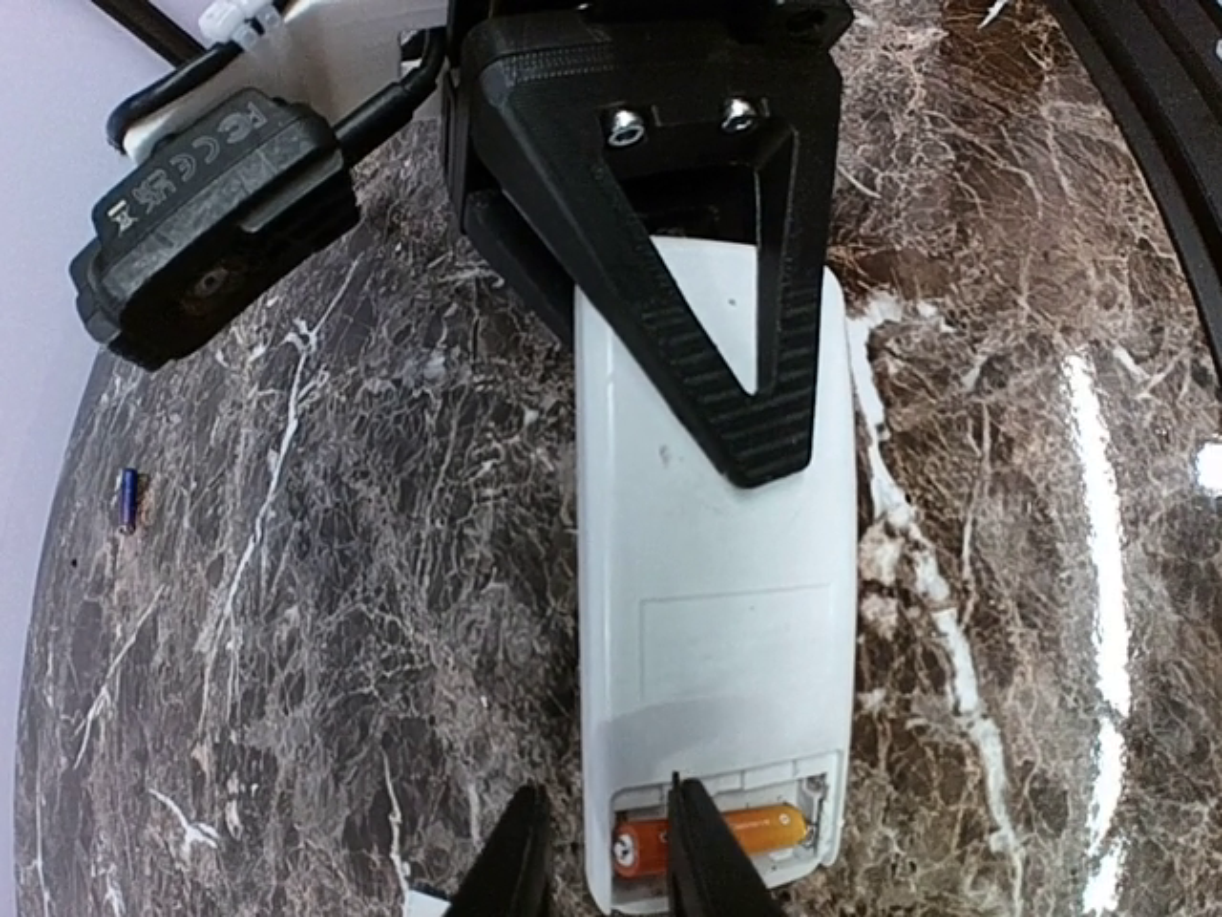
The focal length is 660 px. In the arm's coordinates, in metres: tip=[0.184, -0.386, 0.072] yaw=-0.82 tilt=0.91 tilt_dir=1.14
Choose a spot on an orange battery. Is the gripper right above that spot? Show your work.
Orange battery: pixel (766, 830)
Where the gripper would land: (610, 808)
Error right in the picture ≈ 0.017 m
Error up in the picture ≈ -0.009 m
Picture right, in the arm's axes = (cos(yaw), sin(yaw)) = (cos(-0.82), sin(-0.82)) = (0.682, -0.731)
Picture up, in the arm's axes = (-sin(yaw), cos(yaw)) = (0.731, 0.682)
Move = error right · picture right + error up · picture up = 0.017 · (0.682, -0.731) + (-0.009) · (0.731, 0.682) = (0.005, -0.019) m
Target = tip + move = (0.184, -0.386) + (0.005, -0.019) = (0.189, -0.405) m
Length of the move = √(0.005² + (-0.019)²) = 0.01965 m
Lined up (within 0.02 m)? 0.01965 < 0.02, so yes
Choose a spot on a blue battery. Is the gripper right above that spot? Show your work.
Blue battery: pixel (128, 491)
Where the gripper would land: (610, 808)
Error right in the picture ≈ -0.343 m
Error up in the picture ≈ 0.128 m
Picture right, in the arm's axes = (cos(yaw), sin(yaw)) = (cos(-0.82), sin(-0.82)) = (0.682, -0.731)
Picture up, in the arm's axes = (-sin(yaw), cos(yaw)) = (0.731, 0.682)
Move = error right · picture right + error up · picture up = -0.343 · (0.682, -0.731) + 0.128 · (0.731, 0.682) = (-0.140, 0.338) m
Target = tip + move = (0.184, -0.386) + (-0.140, 0.338) = (0.044, -0.048) m
Length of the move = √((-0.140)² + 0.338²) = 0.366 m
Lined up (within 0.02 m)? 0.366 ≥ 0.02, so no
